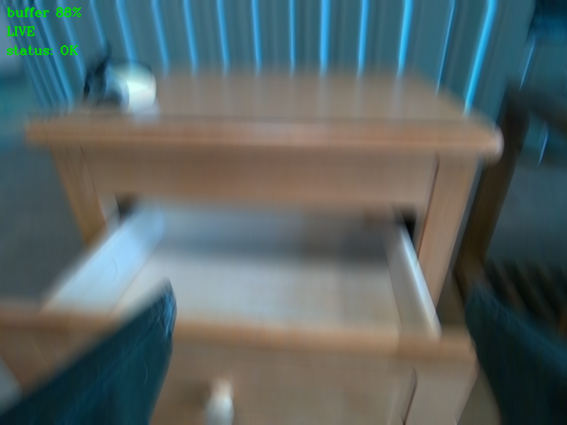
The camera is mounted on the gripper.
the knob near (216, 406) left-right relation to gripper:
left
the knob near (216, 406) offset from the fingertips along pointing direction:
8.0 cm
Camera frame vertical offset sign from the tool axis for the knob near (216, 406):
down
